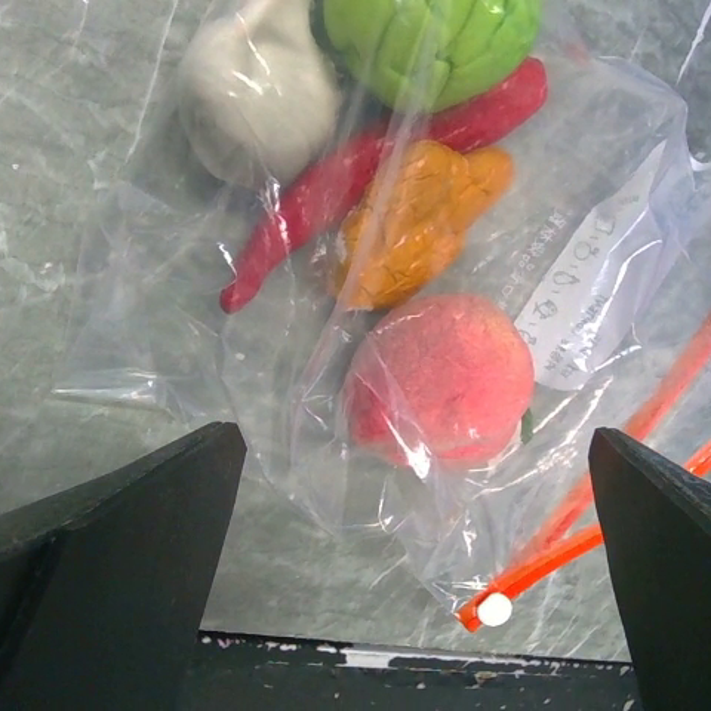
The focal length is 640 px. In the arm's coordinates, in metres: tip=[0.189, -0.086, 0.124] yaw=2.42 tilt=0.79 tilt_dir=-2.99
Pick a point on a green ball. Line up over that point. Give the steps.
Green ball: at (430, 51)
Where the gripper would land: (253, 323)
Error right in the image ≈ 0.043 m
Error up in the image ≈ 0.093 m
Image right, in the arm's axes = (cos(yaw), sin(yaw)) = (cos(2.42), sin(2.42)) = (-0.751, 0.661)
Image up, in the arm's axes = (-sin(yaw), cos(yaw)) = (-0.661, -0.751)
Move = error right × image right + error up × image up = 0.043 × (-0.751, 0.661) + 0.093 × (-0.661, -0.751) = (-0.094, -0.041) m
Target = tip + move = (0.189, -0.086) + (-0.094, -0.041) = (0.095, -0.127) m
Length of the move = √((-0.094)² + (-0.041)²) = 0.103 m
Lined up before moving (within 0.02 m)? 0.103 ≥ 0.02, so no
